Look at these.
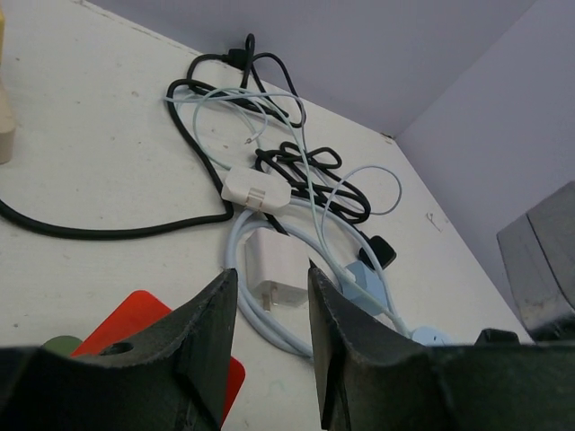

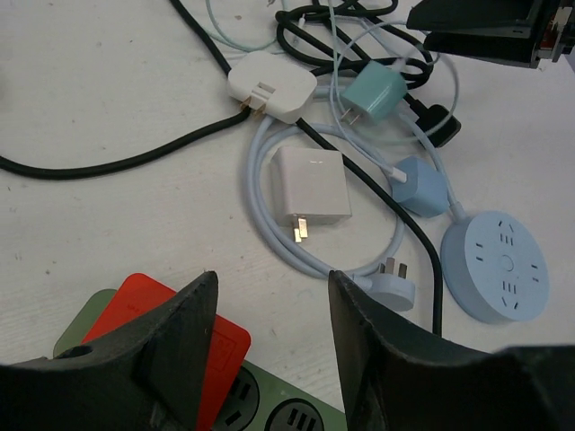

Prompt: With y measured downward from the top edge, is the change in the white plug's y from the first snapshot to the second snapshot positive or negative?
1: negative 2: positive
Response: 1: negative

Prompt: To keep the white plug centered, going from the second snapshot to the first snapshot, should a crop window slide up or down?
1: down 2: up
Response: 1: down

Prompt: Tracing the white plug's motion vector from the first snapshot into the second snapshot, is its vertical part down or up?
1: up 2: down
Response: 1: up

